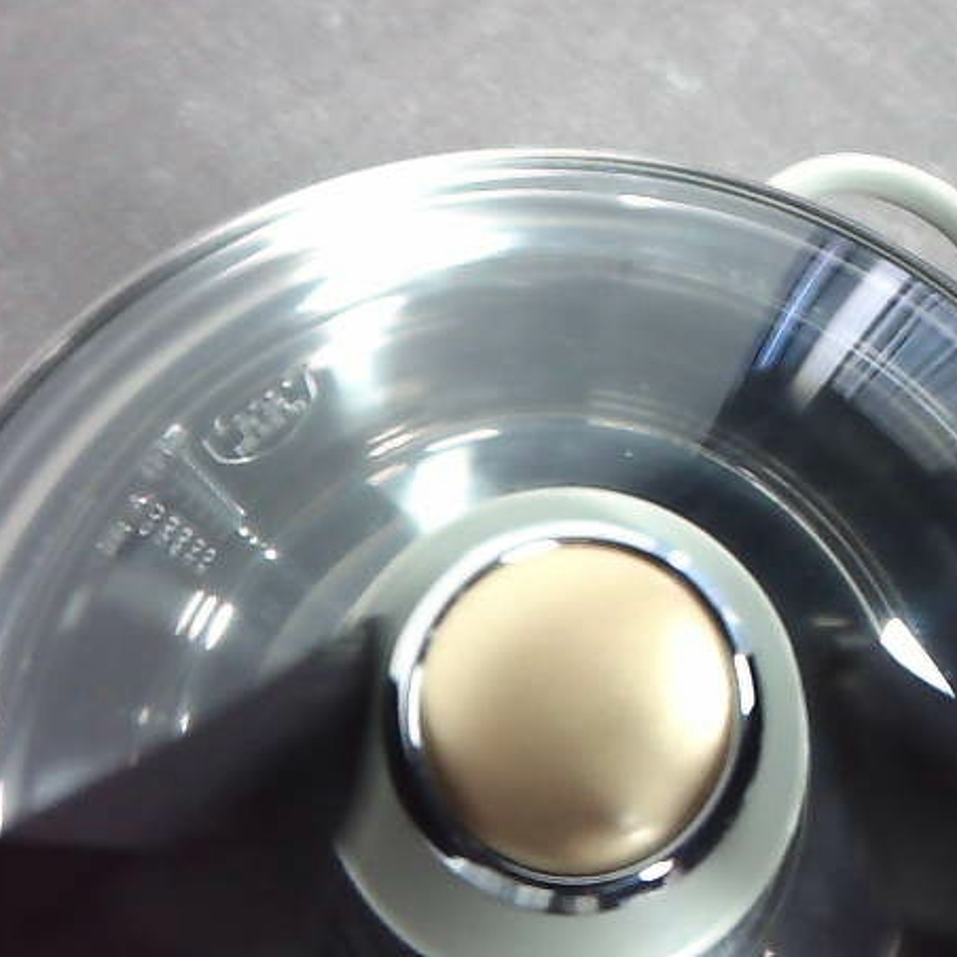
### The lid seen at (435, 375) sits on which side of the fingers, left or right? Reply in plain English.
Measured against the claw, the lid seen at (435, 375) lies left.

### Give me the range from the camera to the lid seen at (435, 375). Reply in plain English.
The lid seen at (435, 375) has a depth from the camera of 8.8 inches.

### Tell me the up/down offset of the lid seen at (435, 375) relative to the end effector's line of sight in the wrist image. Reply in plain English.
The up/down move of the end effector in its own frame that lines it up with the lid seen at (435, 375) is 0.4 inches up.

